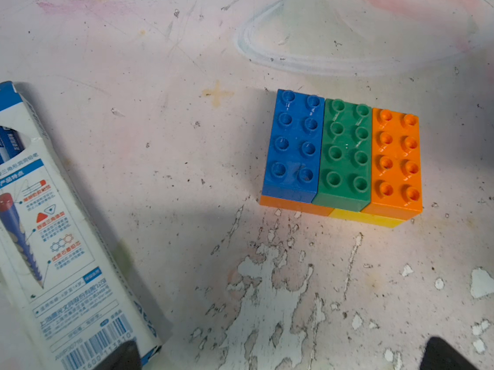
How should I move — left/right, up/down — so the gripper aims at the green brick @ <348, 120>? A rough figure will do. Don't use digits.
Four centimetres right; three centimetres up
What is the fingertip distance to the orange brick @ <269, 202>? A rough figure will do. Don't use digits.
Eleven centimetres
How far forward must the end effector still travel before its fingertips come level with the green brick @ <348, 120>? A rough figure will do. Don't use digits.
Twelve centimetres
